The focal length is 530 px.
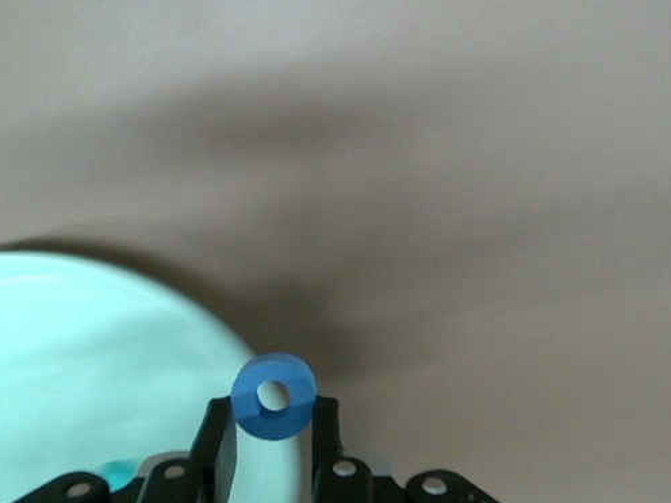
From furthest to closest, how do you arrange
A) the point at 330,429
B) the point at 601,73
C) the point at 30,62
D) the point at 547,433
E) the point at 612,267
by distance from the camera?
the point at 547,433, the point at 612,267, the point at 601,73, the point at 30,62, the point at 330,429

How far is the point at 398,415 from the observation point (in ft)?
0.825

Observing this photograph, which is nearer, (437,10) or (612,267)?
(437,10)

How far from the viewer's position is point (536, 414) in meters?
0.261

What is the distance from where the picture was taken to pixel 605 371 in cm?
25.8

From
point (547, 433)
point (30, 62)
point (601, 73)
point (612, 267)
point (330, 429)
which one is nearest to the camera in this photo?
point (330, 429)

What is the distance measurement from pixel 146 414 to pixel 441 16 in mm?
201

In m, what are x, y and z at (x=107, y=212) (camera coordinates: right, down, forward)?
(-0.090, -0.015, 0.202)

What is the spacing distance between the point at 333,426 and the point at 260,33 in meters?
0.139

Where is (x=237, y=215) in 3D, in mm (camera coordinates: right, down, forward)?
(-40, -15, 210)

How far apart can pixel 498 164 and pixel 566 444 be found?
149 mm

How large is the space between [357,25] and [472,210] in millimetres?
88

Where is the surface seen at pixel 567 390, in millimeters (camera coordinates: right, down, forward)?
(111, 66, 259)

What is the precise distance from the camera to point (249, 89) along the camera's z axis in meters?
0.195

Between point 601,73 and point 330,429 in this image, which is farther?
point 601,73

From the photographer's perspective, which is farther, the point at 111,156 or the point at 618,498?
the point at 618,498

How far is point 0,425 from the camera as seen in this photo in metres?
0.217

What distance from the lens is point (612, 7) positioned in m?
0.203

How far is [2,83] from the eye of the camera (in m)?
0.182

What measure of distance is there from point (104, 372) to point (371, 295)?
11.7cm

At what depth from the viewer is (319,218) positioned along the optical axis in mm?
215

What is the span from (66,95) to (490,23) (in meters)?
0.162

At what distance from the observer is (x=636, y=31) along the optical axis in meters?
0.208
